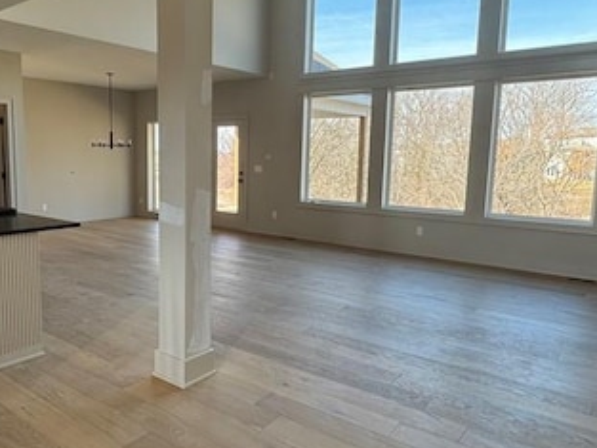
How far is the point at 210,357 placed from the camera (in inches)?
116

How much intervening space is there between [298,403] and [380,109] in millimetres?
5136

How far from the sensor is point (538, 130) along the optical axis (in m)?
6.07

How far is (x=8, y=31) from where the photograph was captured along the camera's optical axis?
4811mm

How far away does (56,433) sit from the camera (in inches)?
87.2

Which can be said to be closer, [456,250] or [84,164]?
[456,250]

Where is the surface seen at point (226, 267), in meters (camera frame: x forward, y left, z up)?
(5.76, 0.92, -0.53)

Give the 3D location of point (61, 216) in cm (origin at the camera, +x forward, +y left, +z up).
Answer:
(841, 444, 14)

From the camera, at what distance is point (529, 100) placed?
240 inches

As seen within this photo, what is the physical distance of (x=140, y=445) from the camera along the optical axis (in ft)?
7.19

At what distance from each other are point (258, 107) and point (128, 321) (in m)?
5.09

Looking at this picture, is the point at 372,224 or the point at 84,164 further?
the point at 84,164

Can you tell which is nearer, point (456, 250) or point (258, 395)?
point (258, 395)

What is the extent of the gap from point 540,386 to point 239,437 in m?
1.89

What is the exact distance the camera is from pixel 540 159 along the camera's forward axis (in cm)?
609

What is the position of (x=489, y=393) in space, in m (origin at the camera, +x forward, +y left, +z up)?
(2.98, -1.06, -0.97)

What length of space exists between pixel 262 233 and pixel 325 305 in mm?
3946

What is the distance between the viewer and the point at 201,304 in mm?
2834

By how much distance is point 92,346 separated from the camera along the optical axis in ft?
10.6

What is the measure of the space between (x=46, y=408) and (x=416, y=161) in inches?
221

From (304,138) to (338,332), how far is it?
176 inches

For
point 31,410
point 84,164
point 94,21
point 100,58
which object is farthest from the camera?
point 84,164

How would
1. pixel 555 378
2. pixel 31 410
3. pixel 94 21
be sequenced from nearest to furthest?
pixel 31 410 < pixel 555 378 < pixel 94 21
